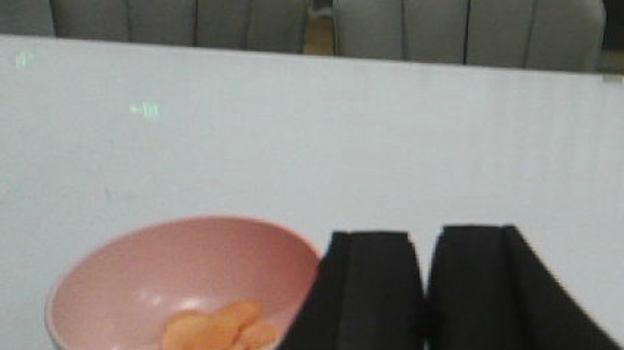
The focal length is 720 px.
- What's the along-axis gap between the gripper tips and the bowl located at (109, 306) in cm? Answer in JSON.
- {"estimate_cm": 21.1}
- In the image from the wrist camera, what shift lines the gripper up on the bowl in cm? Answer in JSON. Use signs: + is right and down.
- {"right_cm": -15.7, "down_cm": 16.7}
